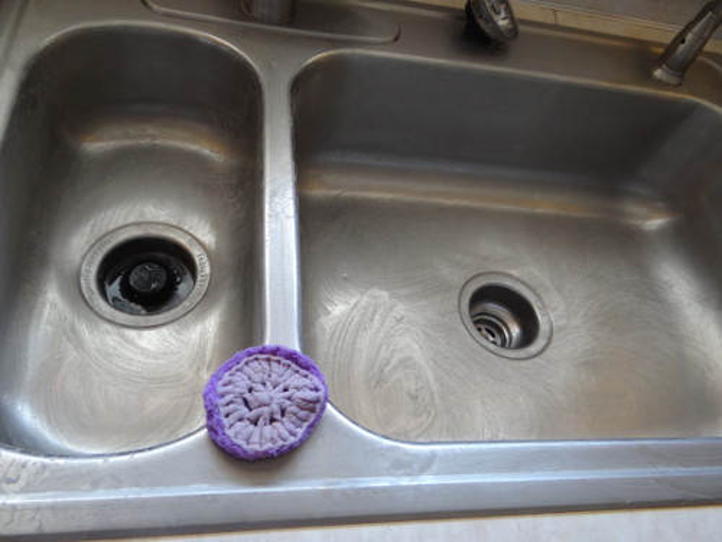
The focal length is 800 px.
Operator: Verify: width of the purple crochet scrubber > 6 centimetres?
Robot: Yes
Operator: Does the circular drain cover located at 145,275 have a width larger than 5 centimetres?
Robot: Yes
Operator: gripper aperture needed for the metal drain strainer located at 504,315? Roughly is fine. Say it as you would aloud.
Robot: Ten centimetres
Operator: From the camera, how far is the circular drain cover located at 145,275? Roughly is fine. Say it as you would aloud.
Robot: Seventy-three centimetres
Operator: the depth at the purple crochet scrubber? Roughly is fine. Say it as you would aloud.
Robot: Fifty-six centimetres
